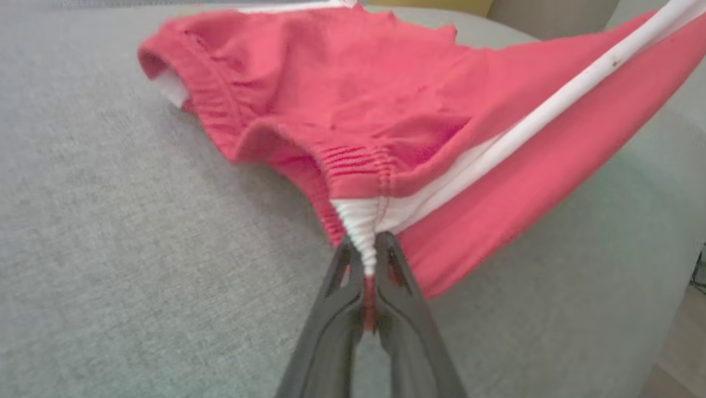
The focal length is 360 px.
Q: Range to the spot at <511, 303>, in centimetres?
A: 14.6 cm
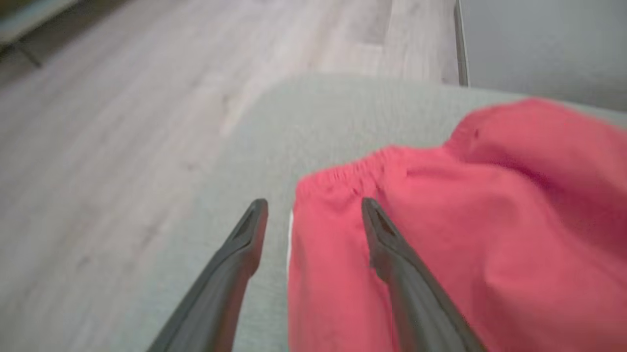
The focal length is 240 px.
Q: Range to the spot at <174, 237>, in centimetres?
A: 19.5 cm
